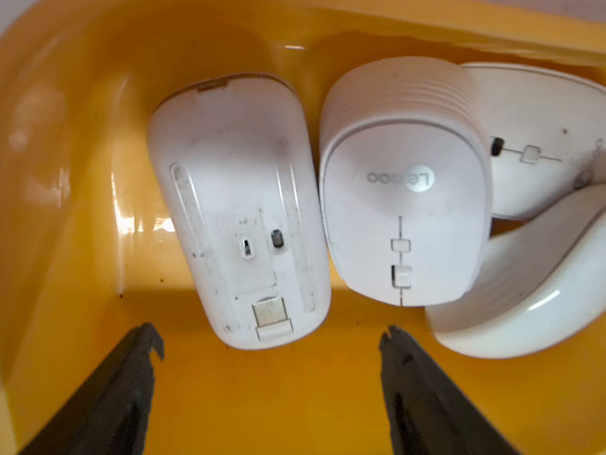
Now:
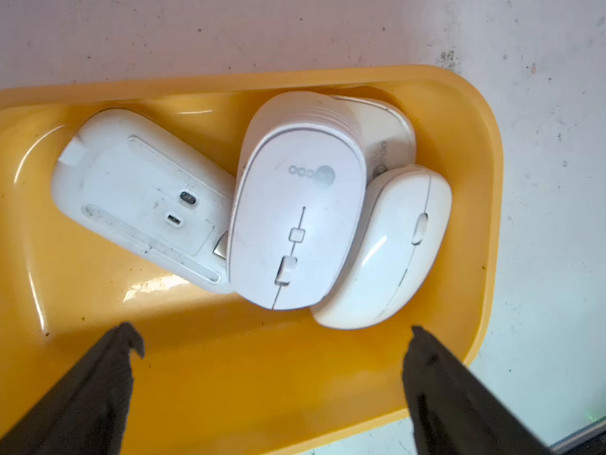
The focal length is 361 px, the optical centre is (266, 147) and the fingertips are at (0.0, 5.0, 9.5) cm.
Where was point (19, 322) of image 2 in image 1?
[93, 269]
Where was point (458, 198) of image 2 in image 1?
out of view
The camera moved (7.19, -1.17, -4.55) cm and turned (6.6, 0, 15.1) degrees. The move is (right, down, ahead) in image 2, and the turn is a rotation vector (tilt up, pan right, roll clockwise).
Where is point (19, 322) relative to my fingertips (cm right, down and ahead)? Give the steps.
In image 1: (93, 269)
Lens distortion: small
With the camera's turn undone = (93, 269) rotated by (-6.6, 0, -15.1) degrees = (129, 361)
Parallax in x = 129 - 19 = 110 px
Pixels from centre = 129 - 266 = -137 px
Depth = (focal length × move right - pixels from centre × move ahead) / parallax = (361 × 7.19 - (-137) × (-4.55)) / 110 = (2595.59 - 623.35) / 110 = 1972.24 / 110 = 17.9 cm
Right of the camera ≈ -12.3 cm
Down from the camera ≈ 8.2 cm
From the fingertips = (right, down, depth) - fingertips = (-12.3, 8.2, 17.9) - (0.0, 5.0, 9.5) = (-12.3, 3.2, 8.4) cm
Between the fingers? no
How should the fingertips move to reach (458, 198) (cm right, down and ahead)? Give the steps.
In image 1: out of view, so can't triangulate
Estimated depth ≈ 18.9 cm
Right of the camera ≈ 10.1 cm
Down from the camera ≈ 2.5 cm
From the fingertips = (right, down, depth) - fingertips = (10.1, 2.5, 18.9) - (0.0, 5.0, 9.5) = (10.1, -2.5, 9.4) cm
Between the fingers? no
